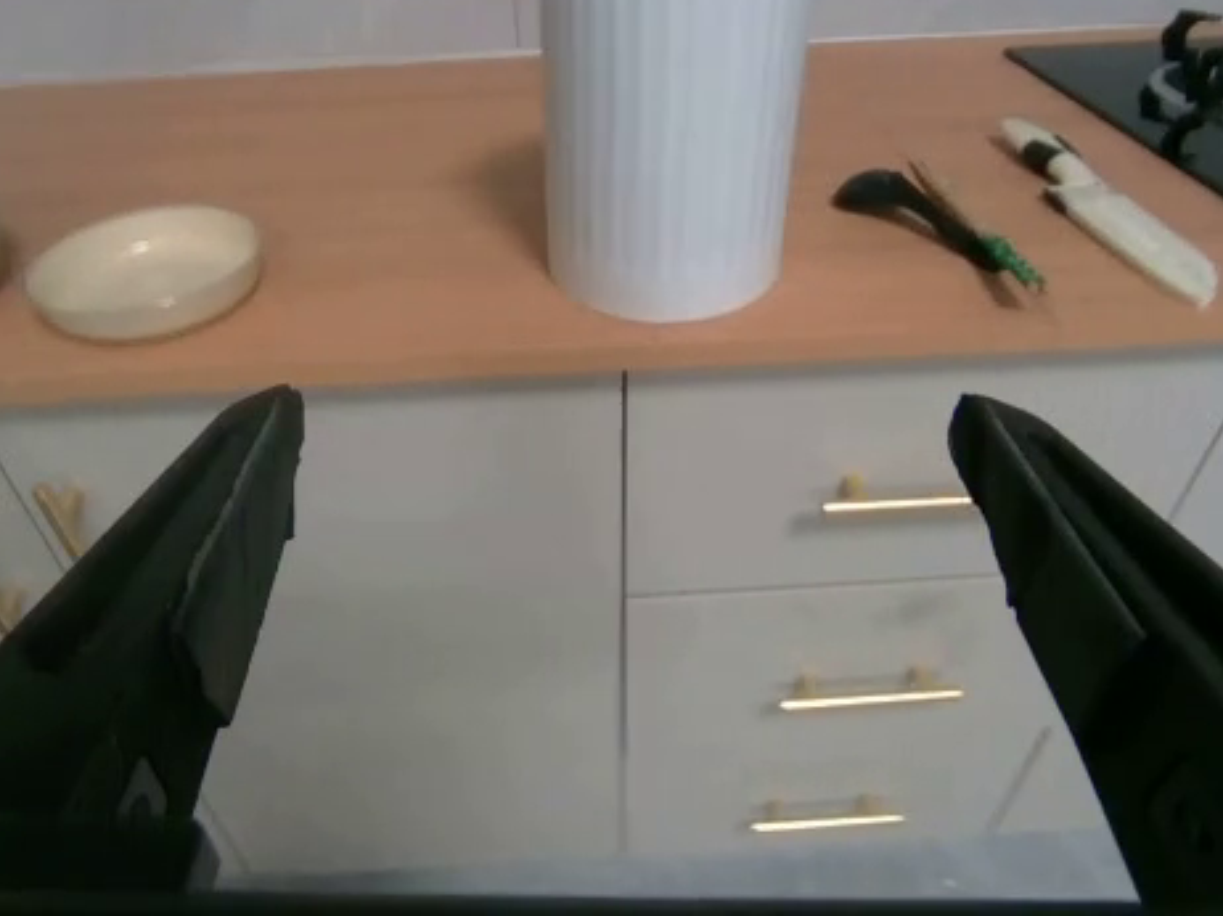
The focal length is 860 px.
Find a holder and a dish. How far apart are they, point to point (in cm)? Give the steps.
Holder: at (671, 136), depth ≈ 39.9 cm
Dish: at (144, 268), depth ≈ 52.5 cm
Gap in the image plane ≈ 31.0 cm
Depth gap = 52.5 - 39.9 = 12.6 cm
Total distance = √(gap in the image plane² + depth gap²) = √(31.0² + 12.6²) = 33.5 cm
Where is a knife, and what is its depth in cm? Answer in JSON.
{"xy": [1102, 210], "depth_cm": 53.9}
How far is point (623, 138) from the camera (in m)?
0.404
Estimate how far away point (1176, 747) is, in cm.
8.0
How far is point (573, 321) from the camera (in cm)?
46.5
